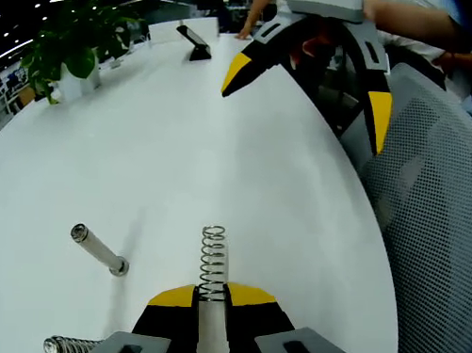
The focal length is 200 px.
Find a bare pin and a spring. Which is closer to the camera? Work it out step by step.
Bare pin: at (97, 248), depth ≈ 11.1 cm
Spring: at (214, 262), depth ≈ 14.4 cm
Compare the depths: 11.1 < 14.4
Closer to the camera: bare pin
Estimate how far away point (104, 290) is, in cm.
13.1
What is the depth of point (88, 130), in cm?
29.8
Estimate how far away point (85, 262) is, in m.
0.147
